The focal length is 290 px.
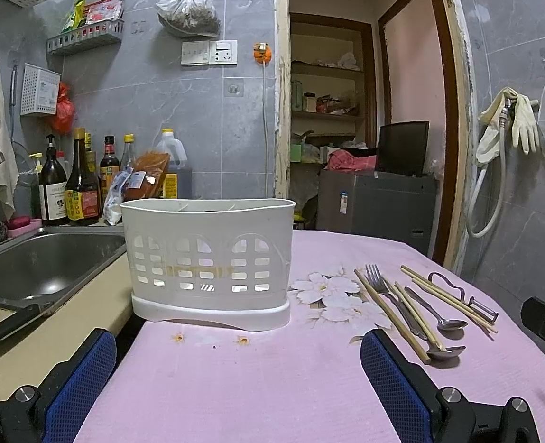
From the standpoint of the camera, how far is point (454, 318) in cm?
31.3

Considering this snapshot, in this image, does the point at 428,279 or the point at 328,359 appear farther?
the point at 428,279

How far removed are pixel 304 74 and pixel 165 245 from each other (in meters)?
2.21

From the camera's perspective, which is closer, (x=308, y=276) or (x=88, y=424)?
(x=88, y=424)

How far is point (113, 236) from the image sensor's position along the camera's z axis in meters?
0.61

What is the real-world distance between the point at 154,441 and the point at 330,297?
0.919 feet

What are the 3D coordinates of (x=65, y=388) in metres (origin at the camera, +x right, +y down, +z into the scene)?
(-0.059, 0.048, 0.058)

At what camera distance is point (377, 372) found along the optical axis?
9.2 centimetres

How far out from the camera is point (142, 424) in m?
0.15

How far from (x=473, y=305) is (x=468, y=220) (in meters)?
0.69

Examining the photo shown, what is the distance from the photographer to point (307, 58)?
203.7 cm

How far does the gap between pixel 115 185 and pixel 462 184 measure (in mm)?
1180

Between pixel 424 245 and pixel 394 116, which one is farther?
pixel 394 116

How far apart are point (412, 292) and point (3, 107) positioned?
960 millimetres

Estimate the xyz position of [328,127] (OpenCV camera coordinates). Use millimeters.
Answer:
(447, -729, 2149)

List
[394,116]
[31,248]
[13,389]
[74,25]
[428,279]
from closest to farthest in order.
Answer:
1. [13,389]
2. [428,279]
3. [31,248]
4. [74,25]
5. [394,116]

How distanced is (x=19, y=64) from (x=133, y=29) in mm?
393

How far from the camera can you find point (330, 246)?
57.5 cm

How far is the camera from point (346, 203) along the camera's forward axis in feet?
4.46

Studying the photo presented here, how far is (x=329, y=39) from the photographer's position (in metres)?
2.01

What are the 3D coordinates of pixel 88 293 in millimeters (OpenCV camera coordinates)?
(-239, 92, 318)

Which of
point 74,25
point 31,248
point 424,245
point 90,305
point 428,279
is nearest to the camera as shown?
point 90,305

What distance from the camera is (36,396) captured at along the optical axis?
0.05 meters
